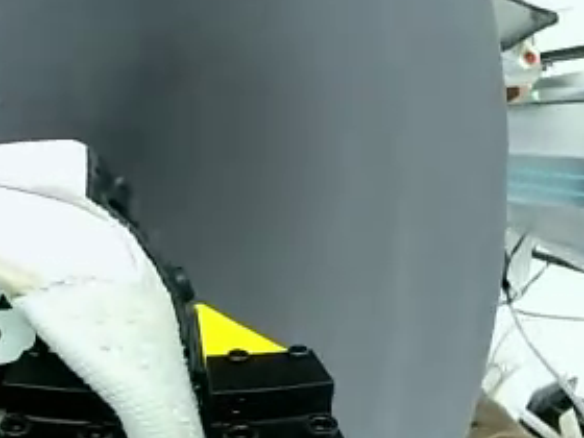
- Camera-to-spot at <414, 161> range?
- Approx. 35.2 cm
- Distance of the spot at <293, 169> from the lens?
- Approx. 31.3 cm
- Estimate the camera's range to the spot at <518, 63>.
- Approx. 87.7 cm
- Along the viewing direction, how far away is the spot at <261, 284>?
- Approx. 32.1 cm
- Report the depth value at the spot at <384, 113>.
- Approx. 33.4 cm
